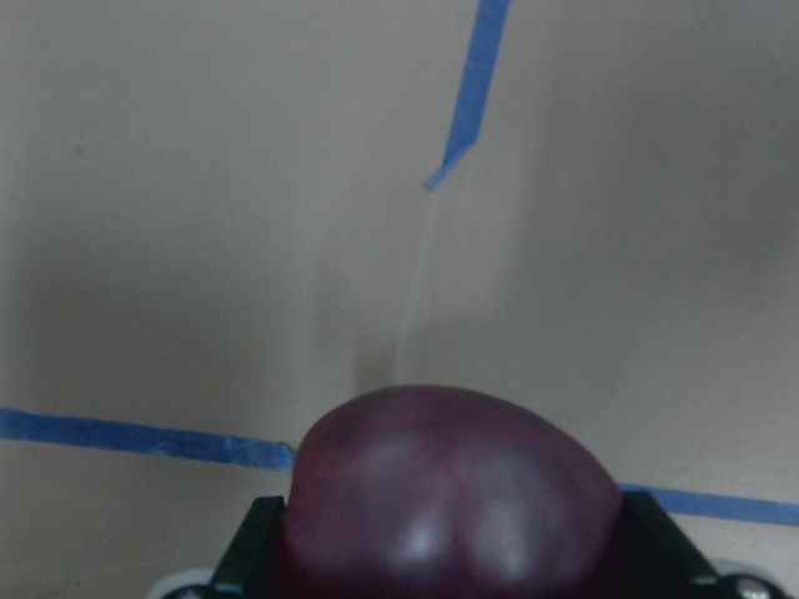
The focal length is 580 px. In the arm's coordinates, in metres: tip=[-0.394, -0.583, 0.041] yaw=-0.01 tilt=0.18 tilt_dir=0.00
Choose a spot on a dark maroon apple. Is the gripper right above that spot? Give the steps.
Dark maroon apple: at (433, 492)
Where the gripper would land: (447, 509)
Error right in the picture ≈ -0.007 m
Error up in the picture ≈ 0.013 m
Picture right, in the arm's axes = (cos(yaw), sin(yaw)) = (cos(-0.01), sin(-0.01)) = (1.000, -0.010)
Picture up, in the arm's axes = (-sin(yaw), cos(yaw)) = (0.010, 1.000)
Move = error right * picture right + error up * picture up = -0.007 * (1.000, -0.010) + 0.013 * (0.010, 1.000) = (-0.007, 0.013) m
New position = tip + move = (-0.394, -0.583) + (-0.007, 0.013) = (-0.401, -0.570) m
Length of the move = sqrt((-0.007)^2 + 0.013^2) = 0.015 m
Lined up (within 0.02 m)? 0.015 < 0.02, so yes
